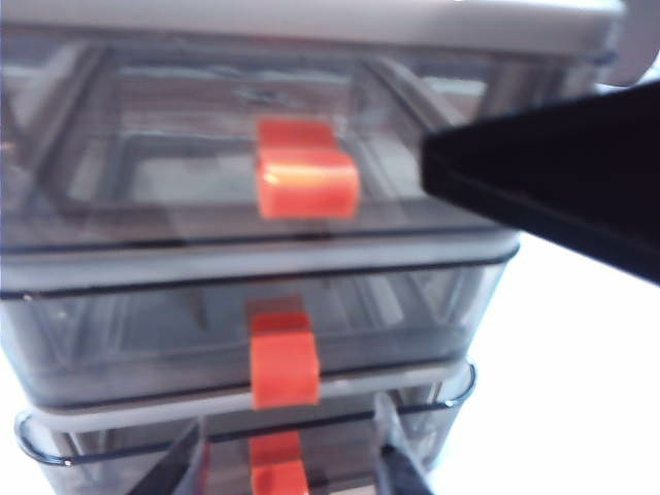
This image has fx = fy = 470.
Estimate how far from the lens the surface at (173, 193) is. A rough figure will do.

approximately 9 centimetres

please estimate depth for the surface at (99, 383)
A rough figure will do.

approximately 12 centimetres

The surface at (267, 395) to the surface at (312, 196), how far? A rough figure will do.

approximately 5 centimetres

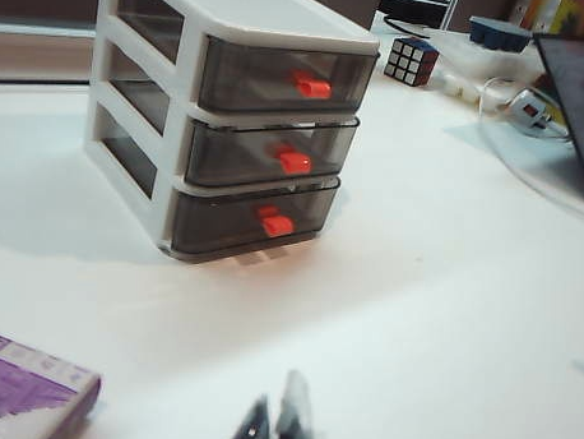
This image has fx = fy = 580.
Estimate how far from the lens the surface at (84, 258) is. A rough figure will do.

approximately 36 centimetres

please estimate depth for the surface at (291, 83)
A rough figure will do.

approximately 35 centimetres

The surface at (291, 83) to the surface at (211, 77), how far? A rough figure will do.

approximately 5 centimetres

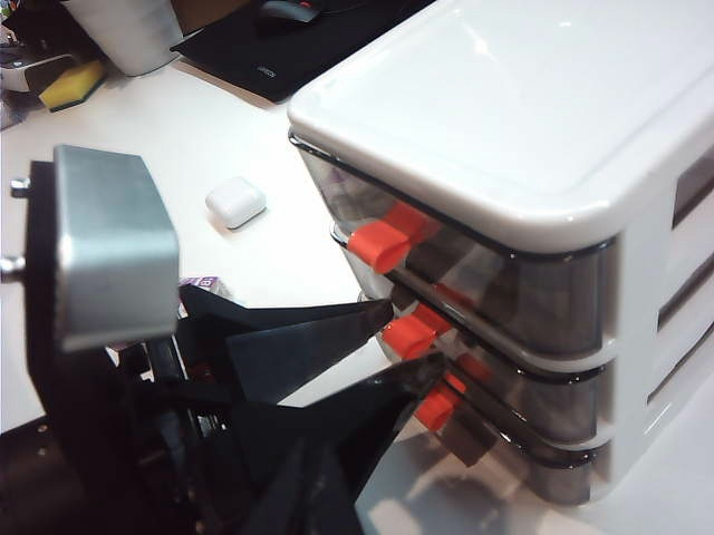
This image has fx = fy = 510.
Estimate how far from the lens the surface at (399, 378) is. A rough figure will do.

approximately 18 centimetres

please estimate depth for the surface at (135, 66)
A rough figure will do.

approximately 84 centimetres

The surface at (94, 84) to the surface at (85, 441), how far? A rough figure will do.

approximately 90 centimetres

